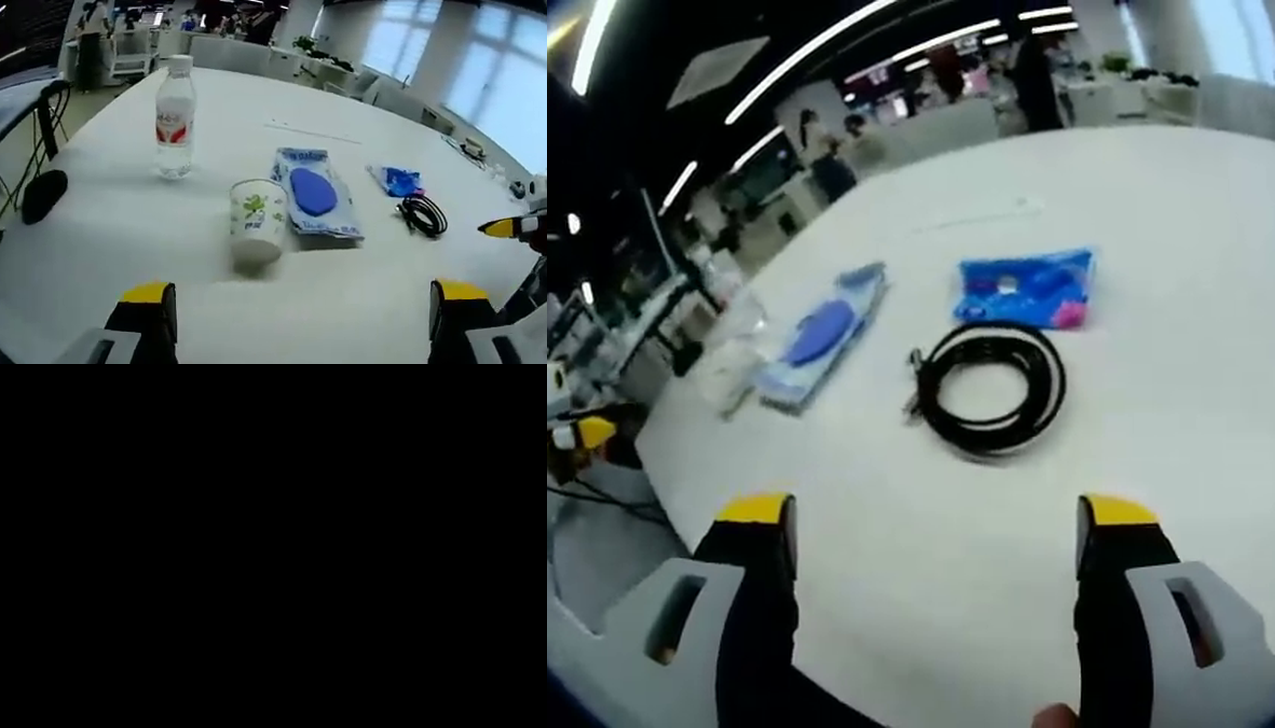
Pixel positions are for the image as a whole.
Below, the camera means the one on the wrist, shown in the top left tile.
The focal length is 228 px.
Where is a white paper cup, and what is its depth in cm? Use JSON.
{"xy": [257, 223], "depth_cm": 22.0}
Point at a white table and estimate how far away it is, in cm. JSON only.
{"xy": [275, 295], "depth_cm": 21.9}
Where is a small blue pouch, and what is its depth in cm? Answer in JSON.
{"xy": [395, 182], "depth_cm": 50.0}
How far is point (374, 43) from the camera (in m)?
3.677
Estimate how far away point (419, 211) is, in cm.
44.6
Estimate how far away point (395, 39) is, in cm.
314.1
